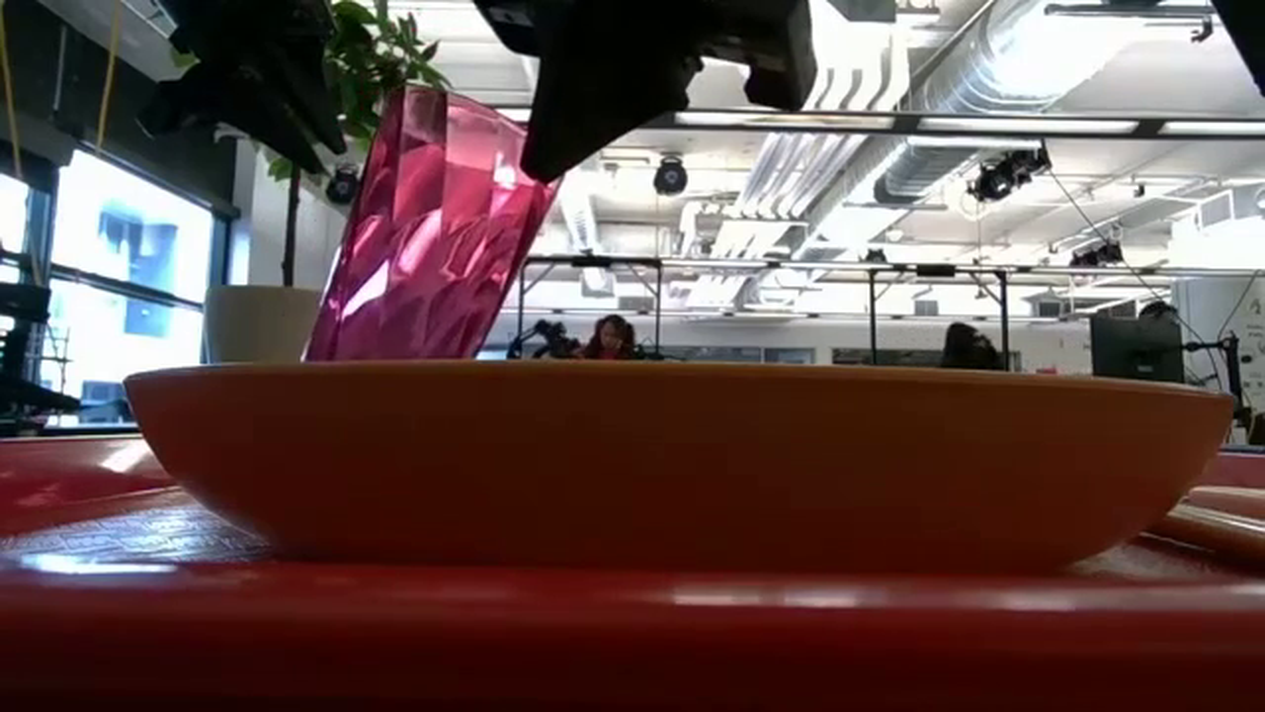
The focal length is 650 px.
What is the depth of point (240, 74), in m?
0.432
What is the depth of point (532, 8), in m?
0.296
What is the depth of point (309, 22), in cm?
41.1
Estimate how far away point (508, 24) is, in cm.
35.8
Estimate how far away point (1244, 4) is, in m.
0.370
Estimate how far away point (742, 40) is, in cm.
27.1
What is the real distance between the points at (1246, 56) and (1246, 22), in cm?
1.9
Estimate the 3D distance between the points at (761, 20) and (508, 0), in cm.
15.3
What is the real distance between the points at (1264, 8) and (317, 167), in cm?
58.5
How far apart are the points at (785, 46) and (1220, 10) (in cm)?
32.8
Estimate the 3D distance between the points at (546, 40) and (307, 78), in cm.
21.9
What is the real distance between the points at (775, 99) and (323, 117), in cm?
30.4
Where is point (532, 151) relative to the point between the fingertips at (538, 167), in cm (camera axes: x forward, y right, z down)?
-0.4, -0.2, -0.6
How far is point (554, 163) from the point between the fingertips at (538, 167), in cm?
0.8
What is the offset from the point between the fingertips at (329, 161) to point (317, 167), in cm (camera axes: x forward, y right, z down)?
0.3, -1.0, 0.3
